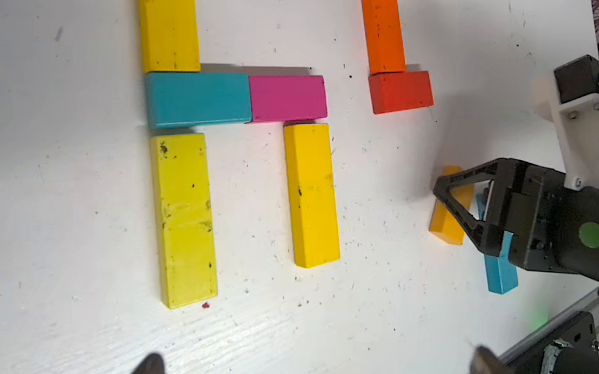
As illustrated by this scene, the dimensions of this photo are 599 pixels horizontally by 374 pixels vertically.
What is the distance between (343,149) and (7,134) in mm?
207

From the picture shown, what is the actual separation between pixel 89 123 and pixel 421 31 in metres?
0.28

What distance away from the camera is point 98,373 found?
23.4 centimetres

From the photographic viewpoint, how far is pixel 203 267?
0.25 m

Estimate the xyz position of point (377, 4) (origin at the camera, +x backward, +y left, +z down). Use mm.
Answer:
(-321, -62, -137)

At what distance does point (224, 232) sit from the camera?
270mm

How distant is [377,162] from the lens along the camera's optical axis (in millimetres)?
339

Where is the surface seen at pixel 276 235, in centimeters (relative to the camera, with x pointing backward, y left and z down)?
(-29.0, 1.4, 2.9)

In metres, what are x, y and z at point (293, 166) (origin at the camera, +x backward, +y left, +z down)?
(-0.285, 0.004, -0.014)

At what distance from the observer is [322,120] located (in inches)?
12.10

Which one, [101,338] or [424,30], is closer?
[101,338]

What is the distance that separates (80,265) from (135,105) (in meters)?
0.08

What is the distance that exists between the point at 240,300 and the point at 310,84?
138 millimetres

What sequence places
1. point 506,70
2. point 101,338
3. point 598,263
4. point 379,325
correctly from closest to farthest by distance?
1. point 101,338
2. point 598,263
3. point 379,325
4. point 506,70

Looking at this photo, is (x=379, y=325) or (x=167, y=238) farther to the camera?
(x=379, y=325)

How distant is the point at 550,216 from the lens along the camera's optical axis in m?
0.29

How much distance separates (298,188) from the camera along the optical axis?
283mm

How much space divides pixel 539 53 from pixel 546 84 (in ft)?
0.75

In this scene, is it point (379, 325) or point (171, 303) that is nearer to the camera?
point (171, 303)

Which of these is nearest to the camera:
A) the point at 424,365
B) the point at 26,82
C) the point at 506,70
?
the point at 26,82

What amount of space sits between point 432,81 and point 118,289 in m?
0.29

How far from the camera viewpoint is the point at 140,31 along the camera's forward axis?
239 millimetres

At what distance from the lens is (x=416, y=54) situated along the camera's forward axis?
1.195 feet
